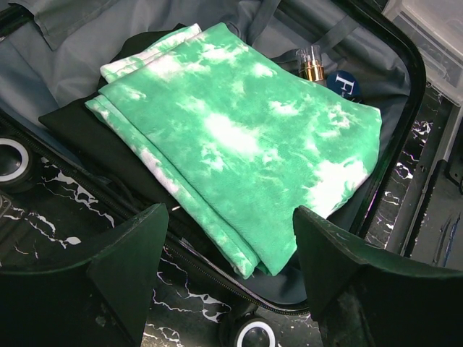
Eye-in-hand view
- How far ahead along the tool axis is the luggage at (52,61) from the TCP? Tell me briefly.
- Looks like 22.6 cm.
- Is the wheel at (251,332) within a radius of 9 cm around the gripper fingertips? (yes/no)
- no
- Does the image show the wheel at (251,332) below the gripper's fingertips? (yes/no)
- Yes.
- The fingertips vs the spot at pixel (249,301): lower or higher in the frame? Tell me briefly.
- In the frame, the fingertips appear higher than the spot at pixel (249,301).
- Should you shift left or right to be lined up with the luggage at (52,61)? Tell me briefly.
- The luggage at (52,61)? left.
